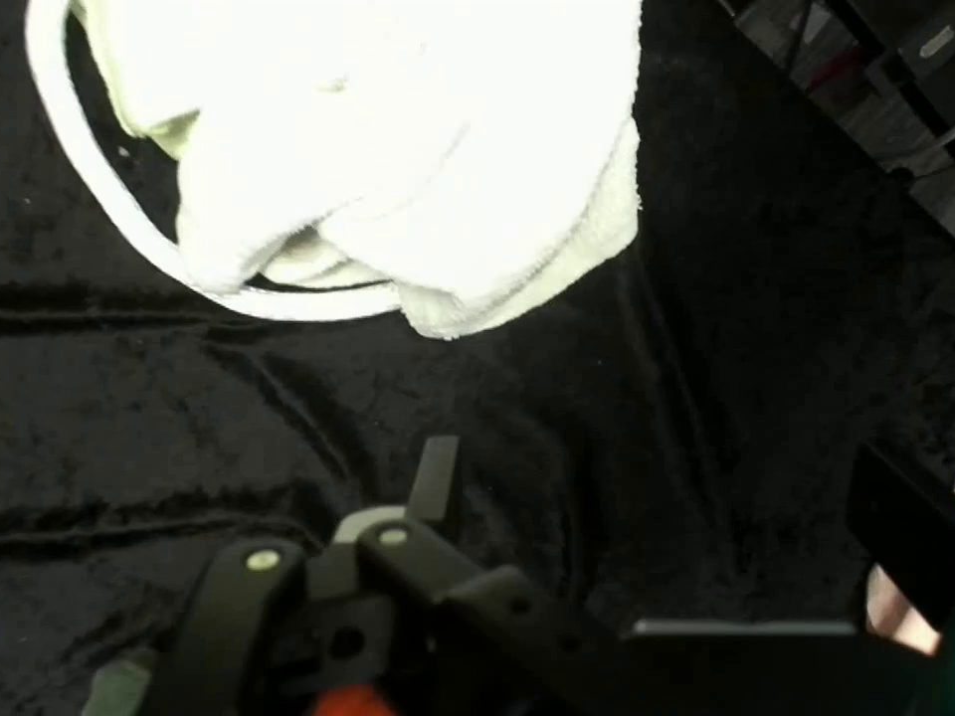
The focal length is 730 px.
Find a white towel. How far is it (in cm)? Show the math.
Pixel: (396, 132)
Edges: (77, 169), (635, 169)
Apparent span = 635 - 77 = 558 px
Real span: about 25.5 cm
Depth = focal length * real span / apparent span = 730 * 25.5 / 558 = 33.4 cm
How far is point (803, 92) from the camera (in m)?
0.38
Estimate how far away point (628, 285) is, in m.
0.37
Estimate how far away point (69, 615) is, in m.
0.36
